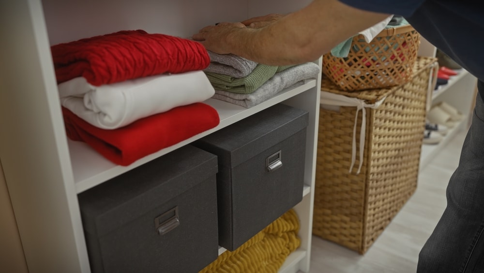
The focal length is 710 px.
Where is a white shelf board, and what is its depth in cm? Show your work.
Position in the image: (106, 169)
Edges: (73, 175), (315, 84)
Size in pixels = √((315 - 73)² + (175 - 84)²) = 259 px
True size ≈ 55.5 cm
Distance from the camera = focal length · true size / size in pixels = 710 · 55.5 / 259 = 152.1 cm
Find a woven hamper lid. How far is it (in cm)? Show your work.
Position in the image: (375, 92)
Edges: (322, 90), (435, 62)
Size in pixels = √((435 - 322)² + (90 - 62)²) = 116 px
True size ≈ 36.0 cm
Distance from the camera = focal length · true size / size in pixels = 710 · 36.0 / 116 = 220.3 cm
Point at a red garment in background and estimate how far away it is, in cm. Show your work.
Position in the image: (126, 56)
Edges: (53, 60), (207, 53)
Size in pixels = √((207 - 53)² + (60 - 53)²) = 154 px
True size ≈ 32.0 cm
Distance from the camera = focal length · true size / size in pixels = 710 · 32.0 / 154 = 147.5 cm
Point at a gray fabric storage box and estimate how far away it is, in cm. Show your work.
Position in the image: (254, 170)
Edges: (229, 249), (281, 105)
Size in pixels = √((281 - 229)² + (249 - 105)²) = 153 px
True size ≈ 39.4 cm
Distance from the camera = focal length · true size / size in pixels = 710 · 39.4 / 153 = 182.8 cm
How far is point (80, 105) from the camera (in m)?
1.484
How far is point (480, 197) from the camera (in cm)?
178.9
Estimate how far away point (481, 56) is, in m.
1.476
